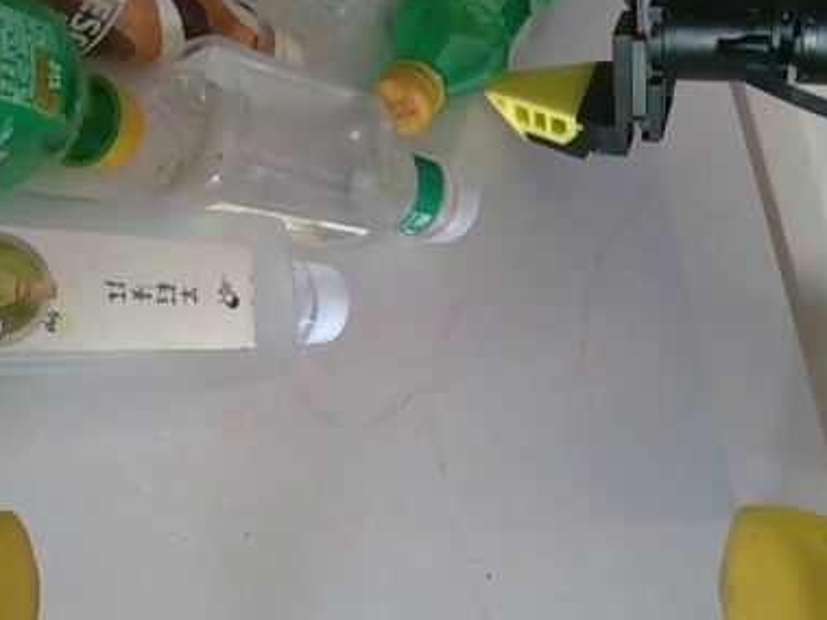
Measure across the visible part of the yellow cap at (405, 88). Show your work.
True span ≈ 2.9 cm
Edges: (387, 70), (433, 117)
Span in pixels = sqrt((433 - 387)^2 + (117 - 70)^2) = 66 px
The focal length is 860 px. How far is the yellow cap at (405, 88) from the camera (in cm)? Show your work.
Distance = focal length * true span / span in pixels = 860 * 2.9 / 66 = 37.8 cm
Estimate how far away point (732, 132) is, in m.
0.712
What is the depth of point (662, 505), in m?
0.501
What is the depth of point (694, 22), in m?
0.376
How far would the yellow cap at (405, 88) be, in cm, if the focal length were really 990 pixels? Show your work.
Distance = focal length * true span / span in pixels = 990 * 2.9 / 66 = 43.5 cm
